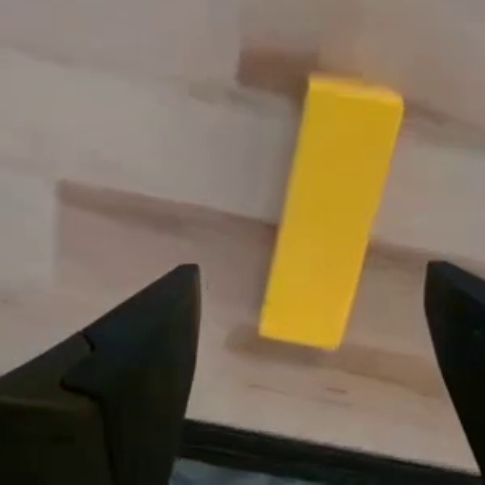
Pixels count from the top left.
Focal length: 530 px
Looking through the camera, the yellow bar block is about 6 inches away.
Edge to edge, the yellow bar block spans 1 inch.
